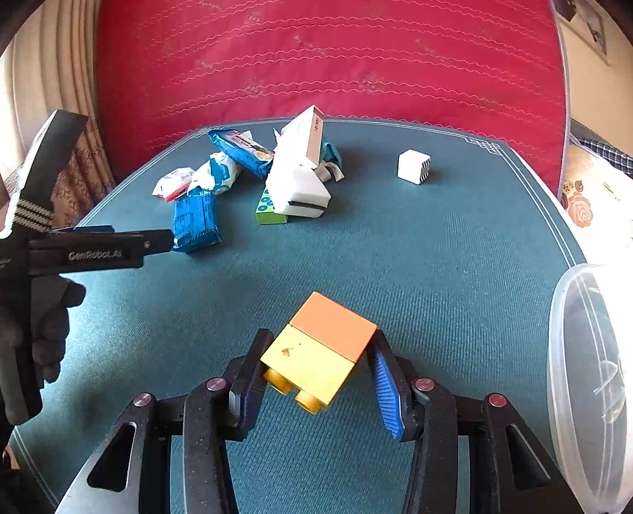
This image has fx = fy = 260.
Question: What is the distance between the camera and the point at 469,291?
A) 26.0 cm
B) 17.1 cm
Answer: B)

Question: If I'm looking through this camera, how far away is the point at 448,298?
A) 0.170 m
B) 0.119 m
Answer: A)

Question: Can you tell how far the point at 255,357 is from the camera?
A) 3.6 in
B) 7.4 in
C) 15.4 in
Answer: A)

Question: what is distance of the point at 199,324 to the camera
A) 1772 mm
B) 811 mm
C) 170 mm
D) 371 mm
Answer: C)

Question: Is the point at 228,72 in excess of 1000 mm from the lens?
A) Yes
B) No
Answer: B)

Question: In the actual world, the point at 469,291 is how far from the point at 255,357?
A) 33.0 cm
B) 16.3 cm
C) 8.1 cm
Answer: B)

